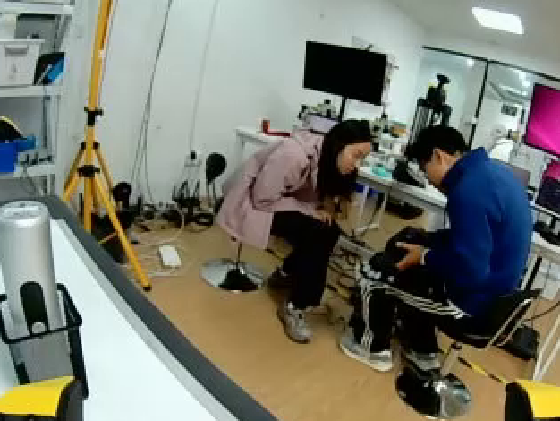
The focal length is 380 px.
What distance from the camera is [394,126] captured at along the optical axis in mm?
3886

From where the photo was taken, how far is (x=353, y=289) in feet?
7.431

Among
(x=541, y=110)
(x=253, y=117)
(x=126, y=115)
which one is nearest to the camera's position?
(x=541, y=110)

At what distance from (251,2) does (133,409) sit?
129.54 inches

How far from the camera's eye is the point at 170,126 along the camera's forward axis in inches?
110.25

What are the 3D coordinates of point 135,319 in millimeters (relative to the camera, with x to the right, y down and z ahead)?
(-190, 140, 451)

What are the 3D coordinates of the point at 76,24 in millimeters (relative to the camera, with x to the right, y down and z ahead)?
(-1302, -1188, 1934)

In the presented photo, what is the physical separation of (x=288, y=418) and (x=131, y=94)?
2292 millimetres

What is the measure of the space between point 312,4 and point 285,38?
1.761 ft

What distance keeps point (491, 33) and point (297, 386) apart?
17.068 feet

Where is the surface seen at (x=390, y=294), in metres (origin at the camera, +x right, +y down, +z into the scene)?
(0.432, 0.327, 1.401)

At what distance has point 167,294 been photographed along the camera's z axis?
186.5 centimetres

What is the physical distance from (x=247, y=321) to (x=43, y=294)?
1586 mm

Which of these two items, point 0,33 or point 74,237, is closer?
point 74,237

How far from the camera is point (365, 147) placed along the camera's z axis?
1630mm

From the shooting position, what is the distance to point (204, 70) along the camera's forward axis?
2853 millimetres

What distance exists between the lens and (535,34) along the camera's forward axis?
11.818 ft

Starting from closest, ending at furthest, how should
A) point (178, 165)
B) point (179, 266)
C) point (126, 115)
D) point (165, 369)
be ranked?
point (165, 369) → point (179, 266) → point (126, 115) → point (178, 165)

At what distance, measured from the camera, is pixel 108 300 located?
0.479 m

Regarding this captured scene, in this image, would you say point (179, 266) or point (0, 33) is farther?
point (179, 266)

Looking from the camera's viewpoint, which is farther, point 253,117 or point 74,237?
point 253,117

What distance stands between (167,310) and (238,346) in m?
0.411

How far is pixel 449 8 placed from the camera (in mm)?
3949
